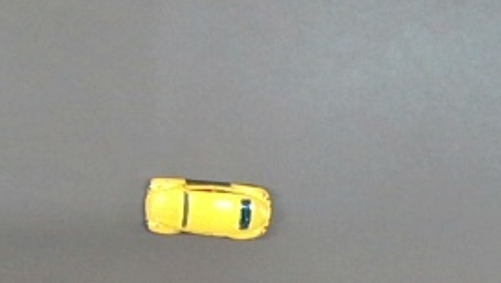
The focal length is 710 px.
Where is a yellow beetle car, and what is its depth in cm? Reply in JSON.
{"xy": [233, 212], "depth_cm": 58.0}
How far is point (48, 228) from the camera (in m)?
0.624
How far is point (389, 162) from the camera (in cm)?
61.1
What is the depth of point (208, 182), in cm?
60.9
